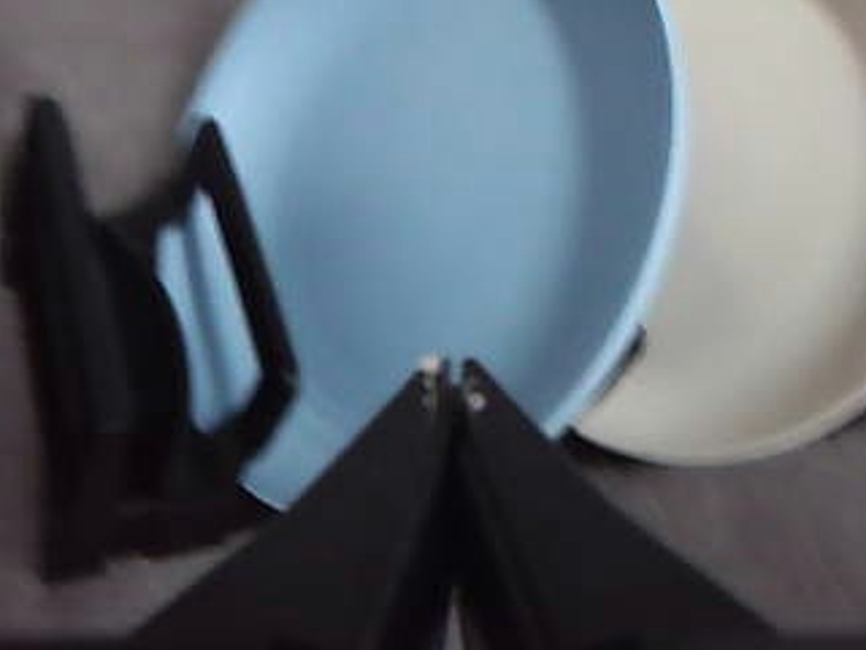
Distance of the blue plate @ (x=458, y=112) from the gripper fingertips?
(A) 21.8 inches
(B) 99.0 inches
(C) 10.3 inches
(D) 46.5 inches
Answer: C
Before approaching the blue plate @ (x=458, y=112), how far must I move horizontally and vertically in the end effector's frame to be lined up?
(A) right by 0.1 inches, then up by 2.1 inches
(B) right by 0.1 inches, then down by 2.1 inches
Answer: B
